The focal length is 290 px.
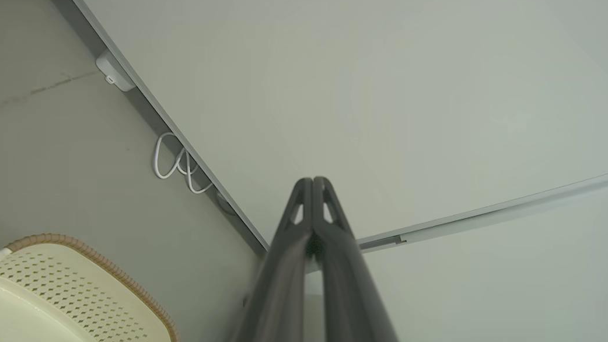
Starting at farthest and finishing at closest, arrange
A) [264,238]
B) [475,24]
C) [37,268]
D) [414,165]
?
[264,238] > [414,165] > [475,24] > [37,268]

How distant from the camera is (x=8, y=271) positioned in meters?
0.389

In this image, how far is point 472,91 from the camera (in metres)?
0.618

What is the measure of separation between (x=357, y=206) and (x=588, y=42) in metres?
0.648

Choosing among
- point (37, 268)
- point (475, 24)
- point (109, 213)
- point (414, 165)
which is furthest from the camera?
point (414, 165)

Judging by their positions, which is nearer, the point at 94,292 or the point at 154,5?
the point at 94,292

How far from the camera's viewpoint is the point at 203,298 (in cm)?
75.6

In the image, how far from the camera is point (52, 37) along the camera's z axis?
0.595 m

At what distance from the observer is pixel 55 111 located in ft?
1.842

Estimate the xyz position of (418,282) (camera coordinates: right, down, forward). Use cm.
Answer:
(41.7, 40.8, 102.5)

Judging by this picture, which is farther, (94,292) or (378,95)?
(378,95)

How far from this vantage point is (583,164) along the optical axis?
688mm

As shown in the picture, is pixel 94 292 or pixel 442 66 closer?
pixel 94 292

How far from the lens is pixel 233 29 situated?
597 millimetres

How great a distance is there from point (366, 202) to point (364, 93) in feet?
1.091

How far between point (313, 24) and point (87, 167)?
53.9 cm

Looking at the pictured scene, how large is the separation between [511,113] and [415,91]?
9.39 inches

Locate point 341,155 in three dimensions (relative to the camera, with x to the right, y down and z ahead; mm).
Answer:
(100, -41, 748)

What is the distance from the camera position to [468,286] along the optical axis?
3.320 feet

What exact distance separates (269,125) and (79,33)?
477 millimetres

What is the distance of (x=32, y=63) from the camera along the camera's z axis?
0.544 meters

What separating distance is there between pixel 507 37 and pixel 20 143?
92.7 cm

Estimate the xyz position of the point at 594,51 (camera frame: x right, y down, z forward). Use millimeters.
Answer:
(610, -253, 538)
